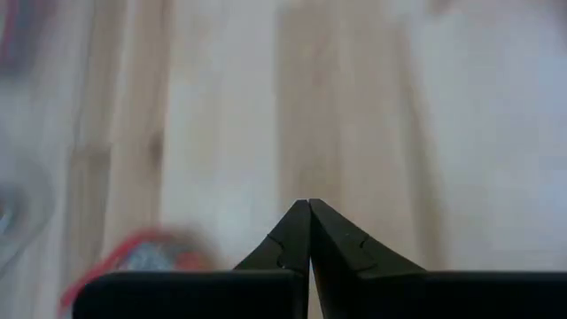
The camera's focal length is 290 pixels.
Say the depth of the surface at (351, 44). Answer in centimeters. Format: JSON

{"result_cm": 22.7}

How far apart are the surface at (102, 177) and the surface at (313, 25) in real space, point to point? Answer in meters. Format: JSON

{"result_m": 0.210}

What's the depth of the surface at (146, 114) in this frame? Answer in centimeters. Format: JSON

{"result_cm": 23.4}

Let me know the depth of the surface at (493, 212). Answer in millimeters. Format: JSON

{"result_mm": 188}

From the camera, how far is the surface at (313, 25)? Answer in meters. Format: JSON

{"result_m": 0.235}

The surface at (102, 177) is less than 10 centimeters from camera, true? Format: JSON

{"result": false}

